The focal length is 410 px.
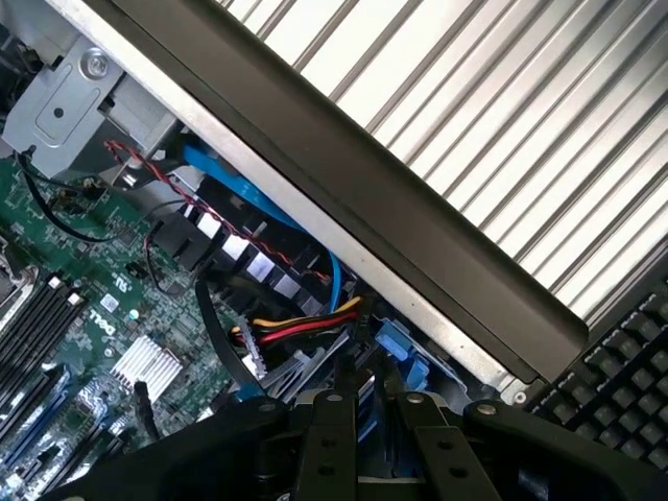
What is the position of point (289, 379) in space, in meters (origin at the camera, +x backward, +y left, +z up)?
(-0.260, 0.028, -0.079)

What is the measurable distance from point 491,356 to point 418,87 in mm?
241

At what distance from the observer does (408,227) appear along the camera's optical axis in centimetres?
17.1

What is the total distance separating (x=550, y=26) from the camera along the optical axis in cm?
32.3

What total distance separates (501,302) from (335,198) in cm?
8.2

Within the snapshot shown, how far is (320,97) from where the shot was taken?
176mm

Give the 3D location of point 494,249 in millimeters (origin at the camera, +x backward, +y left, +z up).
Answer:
(-176, -69, 2)

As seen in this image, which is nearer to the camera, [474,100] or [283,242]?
[283,242]

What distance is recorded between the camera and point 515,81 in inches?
12.95

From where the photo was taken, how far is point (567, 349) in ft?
0.56

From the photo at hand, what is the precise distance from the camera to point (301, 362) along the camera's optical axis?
258 millimetres

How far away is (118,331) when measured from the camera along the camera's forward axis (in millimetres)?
346

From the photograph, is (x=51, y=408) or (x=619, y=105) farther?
(x=51, y=408)

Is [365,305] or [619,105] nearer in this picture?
[365,305]

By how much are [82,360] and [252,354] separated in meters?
0.27

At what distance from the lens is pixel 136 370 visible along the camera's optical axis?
1.115 ft

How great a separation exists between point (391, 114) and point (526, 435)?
0.958ft

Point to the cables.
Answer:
[303,328]
